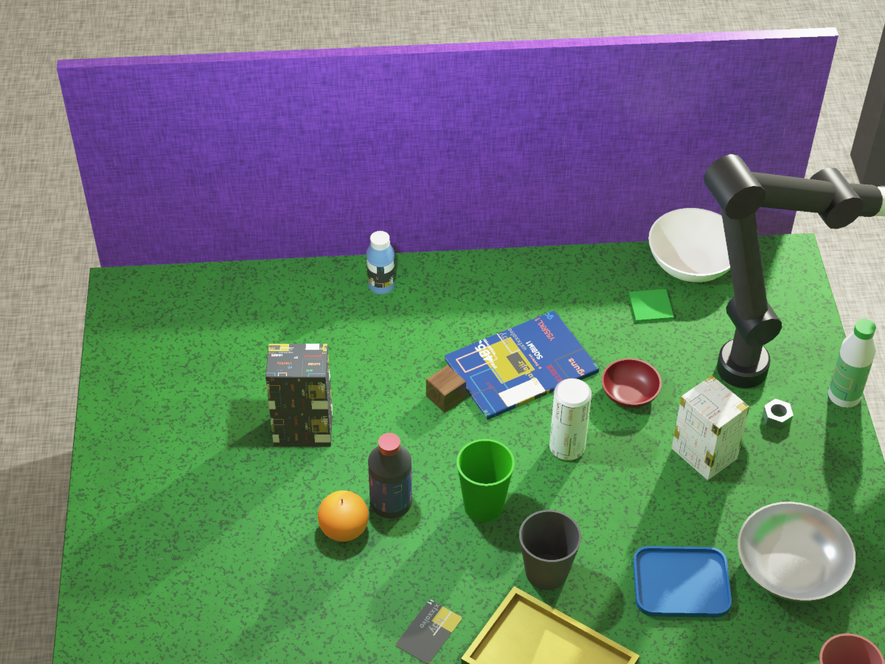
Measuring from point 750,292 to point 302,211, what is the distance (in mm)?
819

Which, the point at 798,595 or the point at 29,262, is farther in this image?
the point at 29,262

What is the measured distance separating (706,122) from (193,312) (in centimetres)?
89.4

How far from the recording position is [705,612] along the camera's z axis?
7.299 feet

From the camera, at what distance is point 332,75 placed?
255.1 cm

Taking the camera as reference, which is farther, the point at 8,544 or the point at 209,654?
the point at 8,544

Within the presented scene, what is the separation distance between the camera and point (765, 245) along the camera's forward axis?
269.8 cm

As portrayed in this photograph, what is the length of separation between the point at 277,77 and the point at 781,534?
1035mm

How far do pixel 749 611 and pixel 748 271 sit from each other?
474 mm

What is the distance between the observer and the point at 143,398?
247.9 centimetres

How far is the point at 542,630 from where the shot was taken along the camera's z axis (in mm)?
2214

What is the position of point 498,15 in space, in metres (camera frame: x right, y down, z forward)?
(0.142, -0.797, 4.102)

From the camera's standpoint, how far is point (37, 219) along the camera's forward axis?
11.874 ft

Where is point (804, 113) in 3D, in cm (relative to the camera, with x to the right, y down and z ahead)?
(59.7, -35.9, 268.4)

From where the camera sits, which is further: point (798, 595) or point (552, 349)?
point (552, 349)

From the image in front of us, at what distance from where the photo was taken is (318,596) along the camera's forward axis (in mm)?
2250

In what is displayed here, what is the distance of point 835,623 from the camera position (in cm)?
222.7
